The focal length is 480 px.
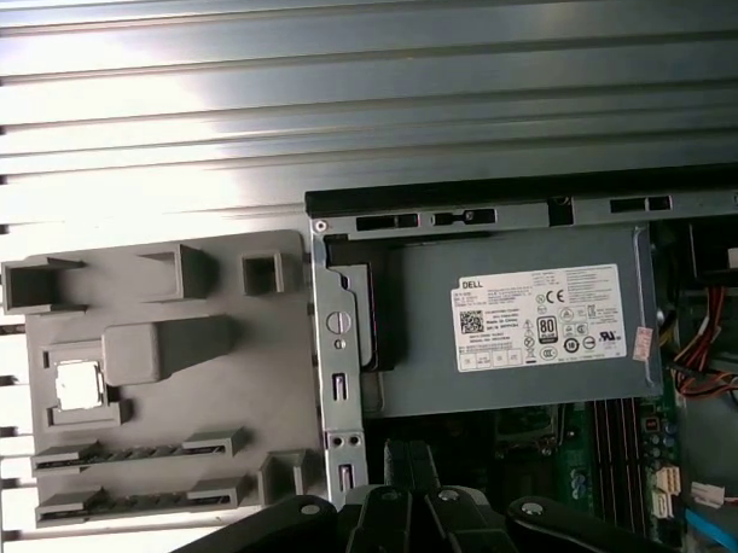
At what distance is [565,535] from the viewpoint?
0.292ft

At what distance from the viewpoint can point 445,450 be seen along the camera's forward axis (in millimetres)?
347

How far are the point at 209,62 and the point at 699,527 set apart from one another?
1.625ft

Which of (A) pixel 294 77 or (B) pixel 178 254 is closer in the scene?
(B) pixel 178 254

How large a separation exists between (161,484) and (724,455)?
1.424 feet

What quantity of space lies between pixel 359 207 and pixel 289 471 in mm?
234

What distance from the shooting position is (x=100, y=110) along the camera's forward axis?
383 mm

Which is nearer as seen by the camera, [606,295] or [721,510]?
[606,295]

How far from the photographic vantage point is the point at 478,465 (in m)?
0.345

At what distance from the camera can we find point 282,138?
1.252 ft

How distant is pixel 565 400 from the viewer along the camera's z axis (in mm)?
214

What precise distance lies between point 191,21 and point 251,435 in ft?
1.093

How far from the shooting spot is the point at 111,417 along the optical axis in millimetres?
356

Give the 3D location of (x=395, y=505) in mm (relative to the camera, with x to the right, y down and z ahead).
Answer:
(6, 51, 105)

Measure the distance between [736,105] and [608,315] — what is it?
29.5 centimetres

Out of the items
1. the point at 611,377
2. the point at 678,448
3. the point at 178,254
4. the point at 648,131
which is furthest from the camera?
the point at 648,131

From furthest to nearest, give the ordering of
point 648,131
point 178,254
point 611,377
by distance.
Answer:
point 648,131 → point 178,254 → point 611,377

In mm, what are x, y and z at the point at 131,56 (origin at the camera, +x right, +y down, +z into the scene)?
(-192, -178, 385)

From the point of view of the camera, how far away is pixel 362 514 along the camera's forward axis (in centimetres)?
10.1

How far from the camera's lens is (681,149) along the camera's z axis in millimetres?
379

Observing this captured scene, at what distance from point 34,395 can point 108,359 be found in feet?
0.649

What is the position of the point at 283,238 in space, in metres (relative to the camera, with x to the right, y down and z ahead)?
(-0.067, -0.029, 0.373)

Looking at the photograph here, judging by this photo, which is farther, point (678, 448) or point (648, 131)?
point (648, 131)
